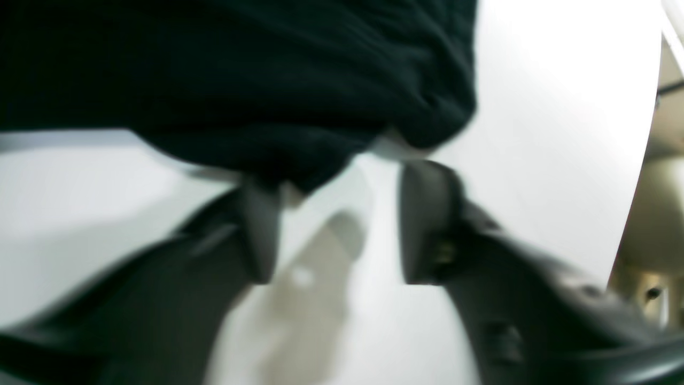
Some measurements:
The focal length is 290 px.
How far does point column 575, row 60 sit from point column 545, row 156?
A: 8.4 centimetres B: 13.4 centimetres
Answer:
A: 8.4 centimetres
how far away is point column 572, row 54 from the camera in this shot
A: 21.1 centimetres B: 9.7 centimetres
Answer:
A: 21.1 centimetres
Estimate depth: point column 615, row 231.
A: 86.0 centimetres B: 21.4 centimetres C: 42.9 centimetres D: 10.7 centimetres
Answer:
B: 21.4 centimetres
Now find how far point column 505, row 23 is from point column 553, row 103.
A: 6.4 centimetres B: 9.6 centimetres
Answer:
A: 6.4 centimetres
